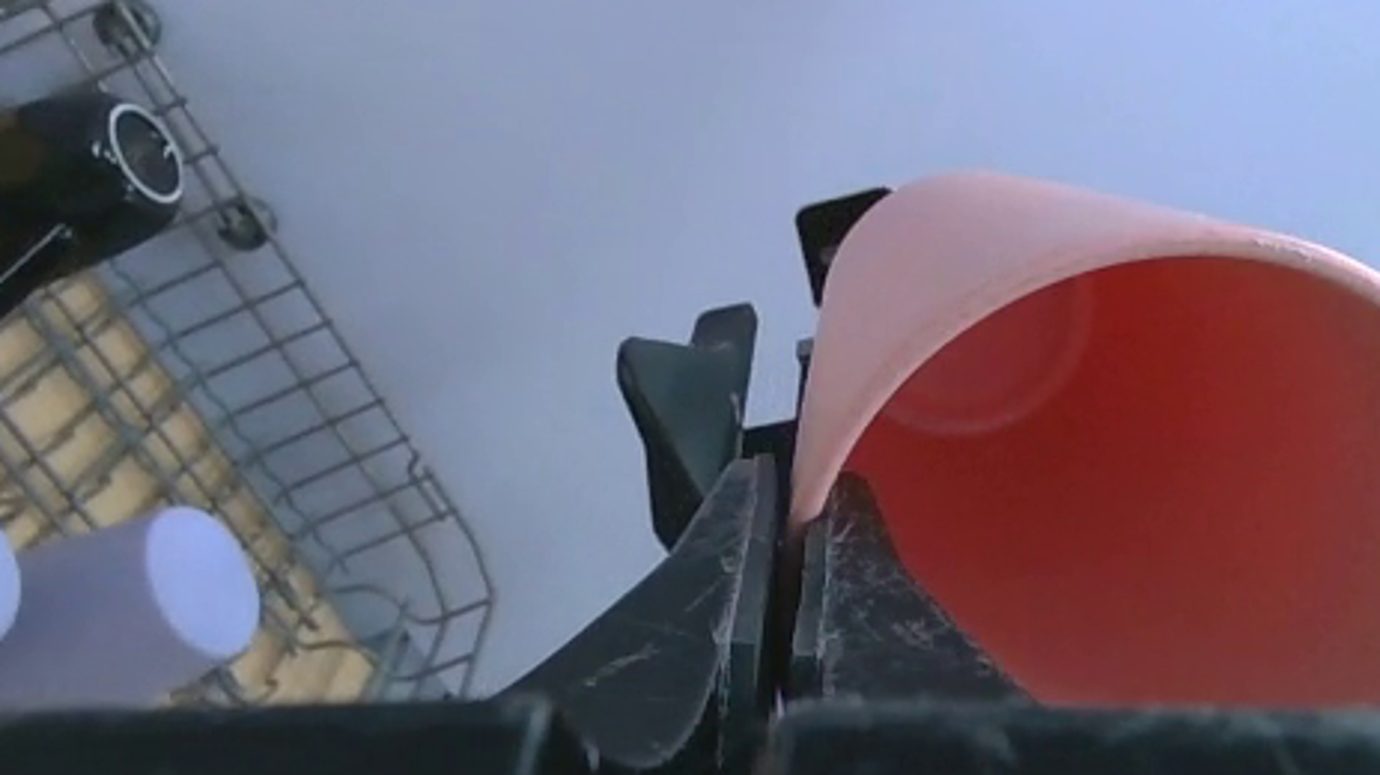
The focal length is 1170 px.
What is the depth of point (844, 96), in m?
0.685
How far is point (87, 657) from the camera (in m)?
0.399
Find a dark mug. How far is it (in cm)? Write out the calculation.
Position in the image: (52, 186)
Endpoints: (13, 108), (65, 276)
Apparent size = √((65 - 13)² + (276 - 108)²) = 176 px
Real size ≈ 7.4 cm
Distance from the camera = focal length × real size / apparent size = 1170 × 7.4 / 176 = 49.2 cm
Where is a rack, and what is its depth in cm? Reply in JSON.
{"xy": [186, 374], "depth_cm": 68.7}
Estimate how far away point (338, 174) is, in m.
0.682
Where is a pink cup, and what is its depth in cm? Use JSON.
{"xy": [1172, 448], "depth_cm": 19.2}
